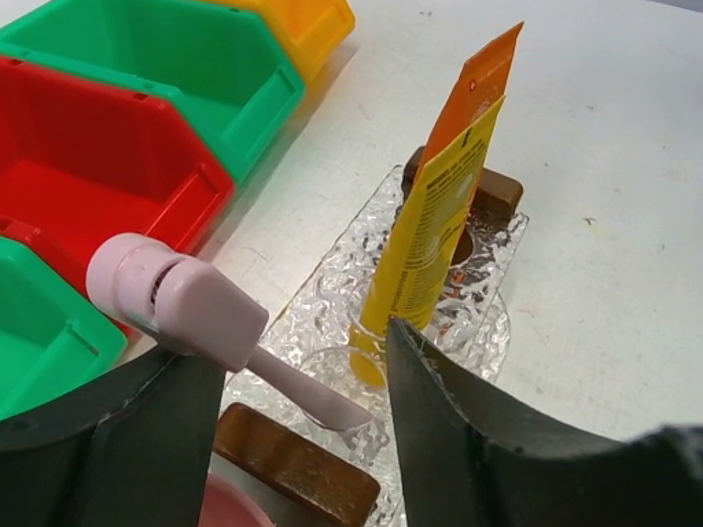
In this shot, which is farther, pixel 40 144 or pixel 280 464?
pixel 40 144

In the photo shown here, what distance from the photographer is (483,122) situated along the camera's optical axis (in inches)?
6.57

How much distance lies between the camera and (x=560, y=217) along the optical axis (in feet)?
1.269

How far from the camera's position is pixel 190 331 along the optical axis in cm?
10.2

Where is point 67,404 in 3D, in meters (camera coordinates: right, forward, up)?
(-0.045, 0.082, -0.022)

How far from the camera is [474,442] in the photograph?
6.7cm

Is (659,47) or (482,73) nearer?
(482,73)

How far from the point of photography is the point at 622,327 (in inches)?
12.93

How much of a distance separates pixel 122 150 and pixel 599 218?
326 mm

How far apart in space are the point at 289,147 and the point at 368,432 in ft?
0.759

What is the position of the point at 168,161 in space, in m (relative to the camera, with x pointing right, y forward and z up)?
(-0.113, 0.326, 0.063)

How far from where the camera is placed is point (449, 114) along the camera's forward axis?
0.650 feet

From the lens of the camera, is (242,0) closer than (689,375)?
No

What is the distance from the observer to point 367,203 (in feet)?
1.148

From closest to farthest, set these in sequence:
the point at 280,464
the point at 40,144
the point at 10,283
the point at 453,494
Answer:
1. the point at 453,494
2. the point at 280,464
3. the point at 10,283
4. the point at 40,144

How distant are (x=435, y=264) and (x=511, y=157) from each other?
26.3cm

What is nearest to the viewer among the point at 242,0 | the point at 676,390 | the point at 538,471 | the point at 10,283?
the point at 538,471

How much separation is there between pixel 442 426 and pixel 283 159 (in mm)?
342

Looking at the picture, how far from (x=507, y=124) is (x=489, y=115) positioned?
0.307m

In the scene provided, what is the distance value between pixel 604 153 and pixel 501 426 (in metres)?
0.422

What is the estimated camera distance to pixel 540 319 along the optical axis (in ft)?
1.073

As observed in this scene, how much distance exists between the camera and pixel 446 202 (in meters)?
0.172

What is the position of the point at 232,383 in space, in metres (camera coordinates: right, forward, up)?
(-0.062, 0.277, -0.062)
